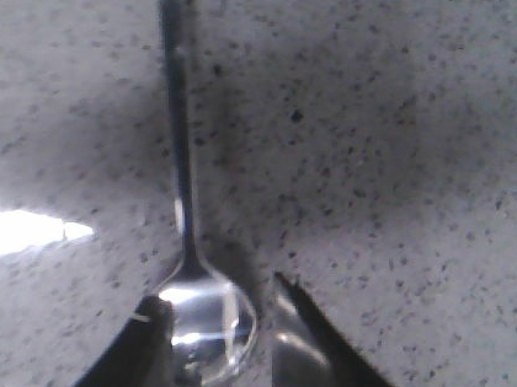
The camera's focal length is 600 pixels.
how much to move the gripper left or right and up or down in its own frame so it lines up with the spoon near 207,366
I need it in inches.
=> Left 0.2 inches and down 2.0 inches.
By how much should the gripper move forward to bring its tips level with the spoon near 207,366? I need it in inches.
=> 2.2 inches.
